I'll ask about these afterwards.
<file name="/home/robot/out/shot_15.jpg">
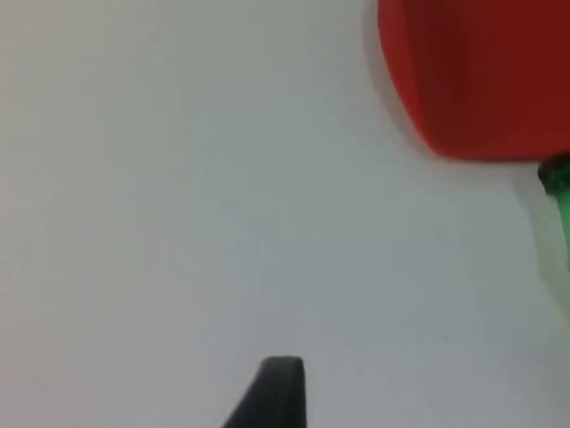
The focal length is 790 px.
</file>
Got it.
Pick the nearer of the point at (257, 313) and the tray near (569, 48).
The point at (257, 313).
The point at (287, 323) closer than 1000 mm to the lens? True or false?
True.
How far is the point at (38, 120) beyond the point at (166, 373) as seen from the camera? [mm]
125 mm.
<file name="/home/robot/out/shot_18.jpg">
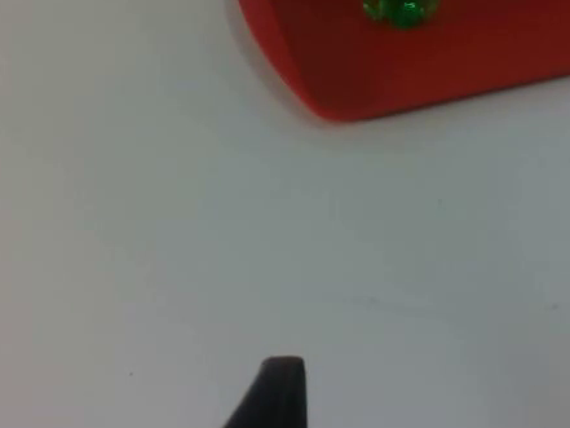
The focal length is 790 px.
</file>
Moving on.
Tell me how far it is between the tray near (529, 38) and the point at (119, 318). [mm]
365 mm.
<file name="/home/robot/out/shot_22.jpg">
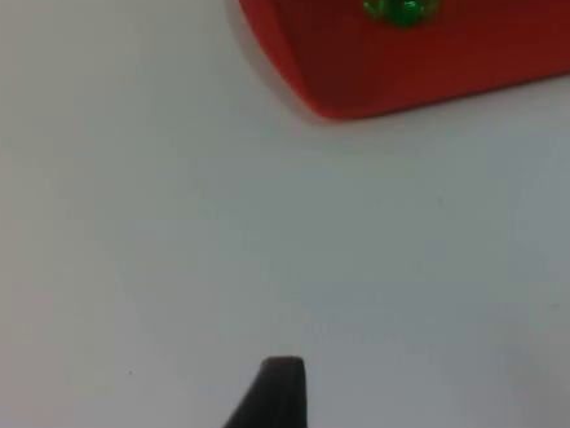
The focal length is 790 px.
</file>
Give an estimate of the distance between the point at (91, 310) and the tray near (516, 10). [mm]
392 mm.
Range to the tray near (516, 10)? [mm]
614 mm.
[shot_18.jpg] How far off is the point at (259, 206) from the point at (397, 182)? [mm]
92 mm.
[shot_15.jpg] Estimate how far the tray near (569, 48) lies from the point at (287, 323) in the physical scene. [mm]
343 mm.
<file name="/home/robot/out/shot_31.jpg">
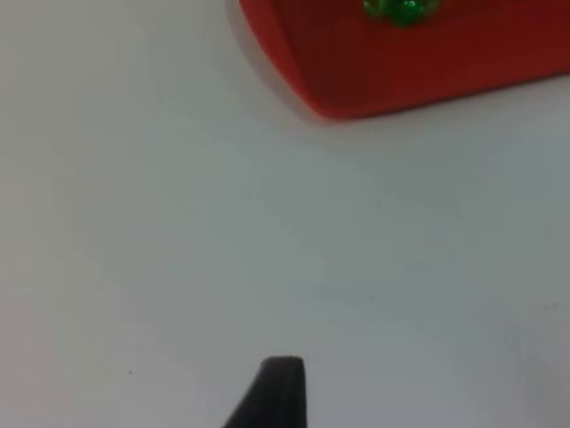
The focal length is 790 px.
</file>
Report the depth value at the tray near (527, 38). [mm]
592 mm.
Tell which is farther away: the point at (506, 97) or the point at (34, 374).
The point at (506, 97).
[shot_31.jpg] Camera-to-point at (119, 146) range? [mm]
549 mm.
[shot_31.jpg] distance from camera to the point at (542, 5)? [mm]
615 mm.
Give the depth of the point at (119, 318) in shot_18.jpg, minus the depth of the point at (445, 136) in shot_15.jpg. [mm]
-106 mm.
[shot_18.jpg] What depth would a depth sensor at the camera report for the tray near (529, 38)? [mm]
594 mm.
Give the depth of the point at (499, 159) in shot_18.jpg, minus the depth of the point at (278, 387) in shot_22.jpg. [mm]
420 mm.
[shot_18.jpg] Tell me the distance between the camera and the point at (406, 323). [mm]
451 mm.
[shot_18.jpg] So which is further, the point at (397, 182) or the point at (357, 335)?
The point at (397, 182).
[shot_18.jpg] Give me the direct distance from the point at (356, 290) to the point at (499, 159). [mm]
143 mm.
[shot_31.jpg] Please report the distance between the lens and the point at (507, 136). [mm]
536 mm.
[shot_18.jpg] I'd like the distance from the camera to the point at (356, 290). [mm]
466 mm.
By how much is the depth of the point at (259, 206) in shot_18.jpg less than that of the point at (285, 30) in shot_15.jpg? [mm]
145 mm.
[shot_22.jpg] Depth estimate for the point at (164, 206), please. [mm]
514 mm.
